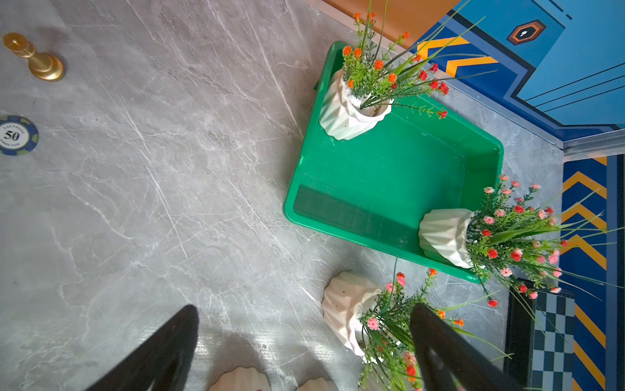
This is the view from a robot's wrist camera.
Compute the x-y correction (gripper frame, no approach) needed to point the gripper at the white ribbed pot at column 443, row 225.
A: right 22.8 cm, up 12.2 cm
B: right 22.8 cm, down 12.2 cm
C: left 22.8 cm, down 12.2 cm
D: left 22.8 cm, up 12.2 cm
B: right 22.8 cm, down 12.2 cm

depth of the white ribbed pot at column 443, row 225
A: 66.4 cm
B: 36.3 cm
B: 36.3 cm

